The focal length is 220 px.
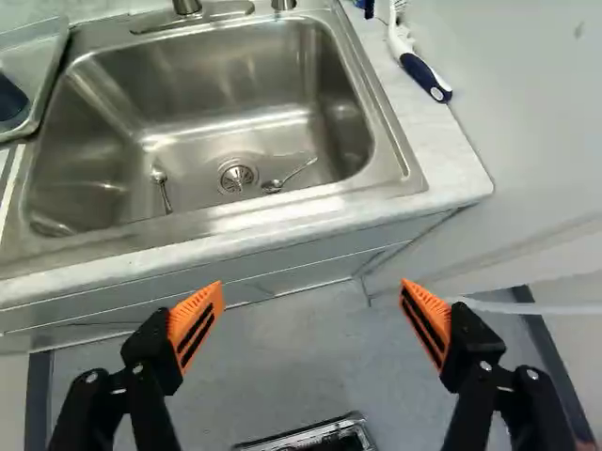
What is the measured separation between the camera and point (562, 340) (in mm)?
926

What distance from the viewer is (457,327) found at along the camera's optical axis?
0.380ft

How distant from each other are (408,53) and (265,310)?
1.04 m

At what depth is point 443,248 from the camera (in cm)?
45.8

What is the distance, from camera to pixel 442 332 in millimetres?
123

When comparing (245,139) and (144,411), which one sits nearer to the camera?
(144,411)

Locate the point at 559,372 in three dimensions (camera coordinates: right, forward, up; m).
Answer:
(1.107, 0.952, -0.616)

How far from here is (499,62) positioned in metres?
0.28

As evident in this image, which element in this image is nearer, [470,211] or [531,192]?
[531,192]

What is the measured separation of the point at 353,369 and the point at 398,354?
21.7 centimetres

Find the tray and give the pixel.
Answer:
(40, 56)

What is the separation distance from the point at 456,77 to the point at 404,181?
19.2 centimetres

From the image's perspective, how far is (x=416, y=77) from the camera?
0.38m

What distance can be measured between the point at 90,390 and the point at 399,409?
119.4 cm

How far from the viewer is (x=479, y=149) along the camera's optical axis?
33.2cm

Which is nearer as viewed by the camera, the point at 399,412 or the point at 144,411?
the point at 144,411

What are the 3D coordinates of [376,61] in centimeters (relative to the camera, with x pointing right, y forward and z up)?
(12.2, 40.6, 31.4)

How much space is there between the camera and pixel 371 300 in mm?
1068

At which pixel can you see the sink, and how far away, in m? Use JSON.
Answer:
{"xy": [217, 79], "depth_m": 0.517}
